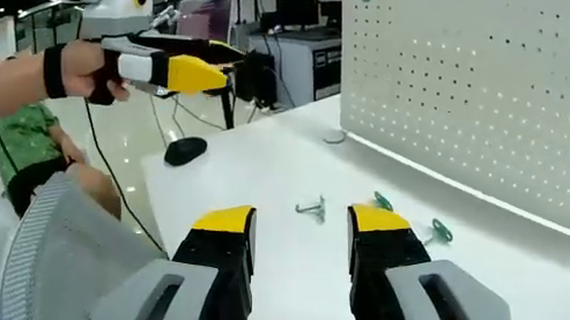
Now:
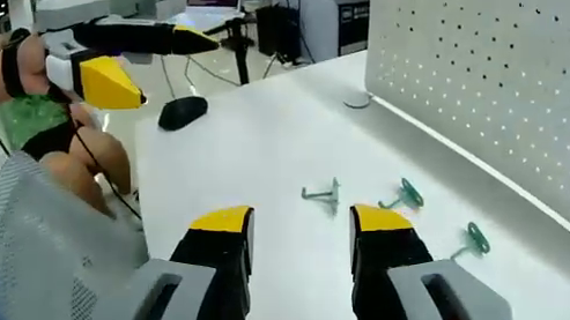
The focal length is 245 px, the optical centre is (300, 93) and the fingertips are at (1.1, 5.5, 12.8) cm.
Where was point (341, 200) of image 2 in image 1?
[328, 212]
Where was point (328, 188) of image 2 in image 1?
[317, 203]
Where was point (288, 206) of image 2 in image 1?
[283, 219]
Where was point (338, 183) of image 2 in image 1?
[324, 198]
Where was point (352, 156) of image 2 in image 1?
[332, 180]
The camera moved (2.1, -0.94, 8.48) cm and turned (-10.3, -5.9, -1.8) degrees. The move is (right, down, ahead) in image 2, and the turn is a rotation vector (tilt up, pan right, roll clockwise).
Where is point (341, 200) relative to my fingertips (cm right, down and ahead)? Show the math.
In image 1: (328, 212)
Lens distortion: too large to triangulate
Depth by eye ≈ 26.3 cm
Right of the camera ≈ 4.8 cm
Down from the camera ≈ 12.4 cm
Offset = (right, down, depth) − fingertips = (4.8, 12.4, 26.3) − (1.1, 5.5, 12.8) = (3.7, 6.9, 13.5) cm
Between the fingers? no
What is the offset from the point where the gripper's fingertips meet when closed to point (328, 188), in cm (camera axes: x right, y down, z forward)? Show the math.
In image 1: (317, 203)
Lens distortion: too large to triangulate
Depth by eye ≈ 27.8 cm
Right of the camera ≈ 3.4 cm
Down from the camera ≈ 11.5 cm
Offset = (right, down, depth) − fingertips = (3.4, 11.5, 27.8) − (1.1, 5.5, 12.8) = (2.3, 6.0, 15.0) cm
Between the fingers? no
